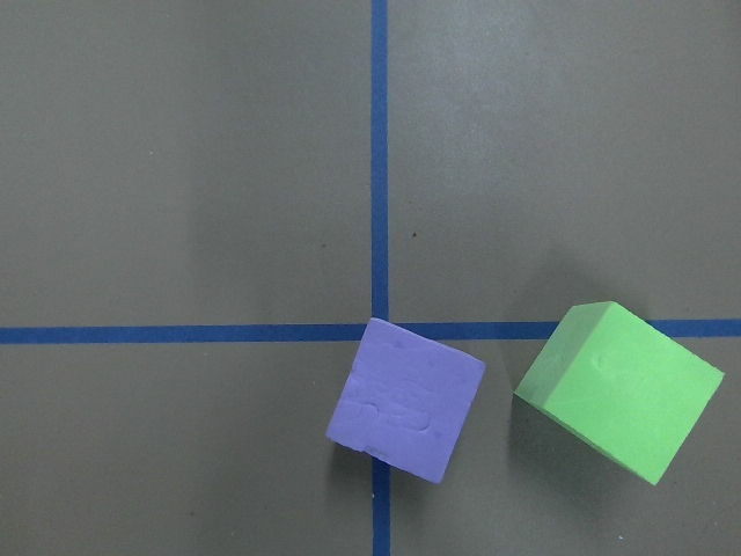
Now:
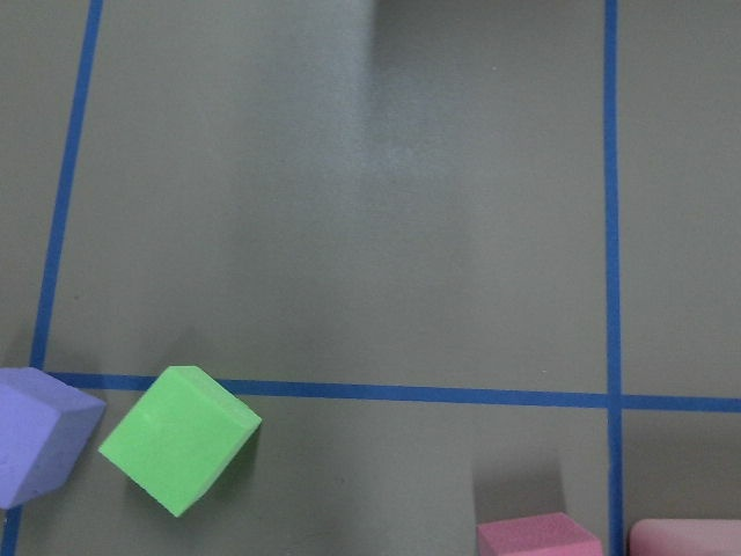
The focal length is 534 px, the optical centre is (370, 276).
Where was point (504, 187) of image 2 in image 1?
out of view
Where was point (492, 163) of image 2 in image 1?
out of view
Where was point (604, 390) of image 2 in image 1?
out of view
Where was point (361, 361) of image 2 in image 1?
out of view
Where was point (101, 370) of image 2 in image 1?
[456, 318]
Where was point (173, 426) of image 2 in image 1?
[632, 374]
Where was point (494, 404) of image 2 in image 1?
out of view
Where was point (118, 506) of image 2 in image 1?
[501, 476]
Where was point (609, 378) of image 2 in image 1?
out of view
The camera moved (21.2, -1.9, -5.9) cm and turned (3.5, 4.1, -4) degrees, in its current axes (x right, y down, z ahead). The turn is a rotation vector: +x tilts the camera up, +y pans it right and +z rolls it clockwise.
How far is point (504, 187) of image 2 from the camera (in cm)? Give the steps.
Same point in image 1: out of view, so can't triangulate
Depth ≈ 39.7 cm
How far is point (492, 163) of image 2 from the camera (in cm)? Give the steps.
Same point in image 1: out of view, so can't triangulate
Depth ≈ 39.9 cm
